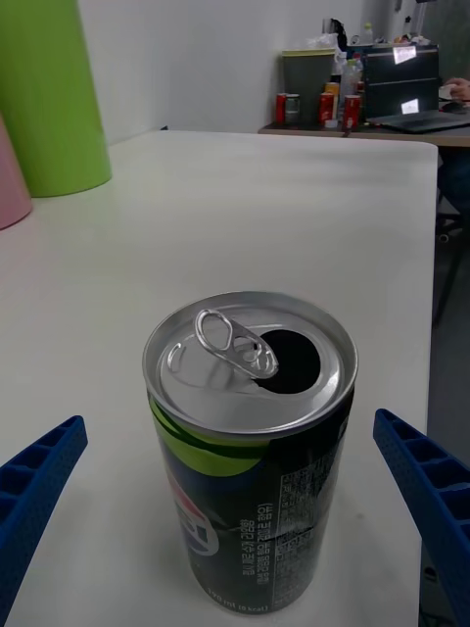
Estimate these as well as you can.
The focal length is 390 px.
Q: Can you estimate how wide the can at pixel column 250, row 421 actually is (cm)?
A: About 4.6cm, judging by the image.
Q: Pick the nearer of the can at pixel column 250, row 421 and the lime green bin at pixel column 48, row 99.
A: The can, it seems.
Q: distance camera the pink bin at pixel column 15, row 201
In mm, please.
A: Roughly 442mm.
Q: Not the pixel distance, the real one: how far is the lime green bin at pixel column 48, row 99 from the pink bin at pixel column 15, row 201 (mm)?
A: It's about 132mm.
